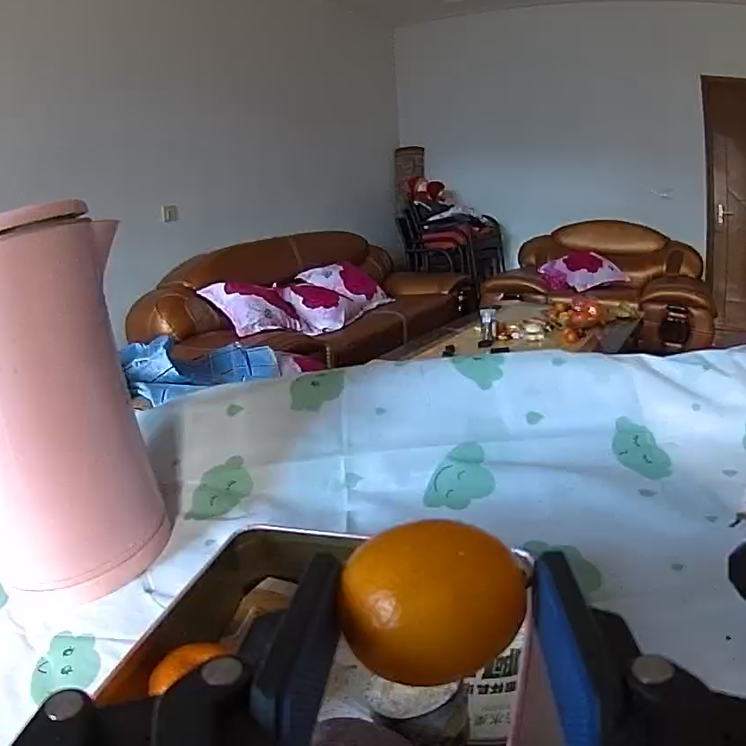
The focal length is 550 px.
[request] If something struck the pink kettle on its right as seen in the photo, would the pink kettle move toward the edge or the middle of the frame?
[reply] The edge
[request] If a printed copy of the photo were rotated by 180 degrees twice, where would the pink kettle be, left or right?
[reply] Left
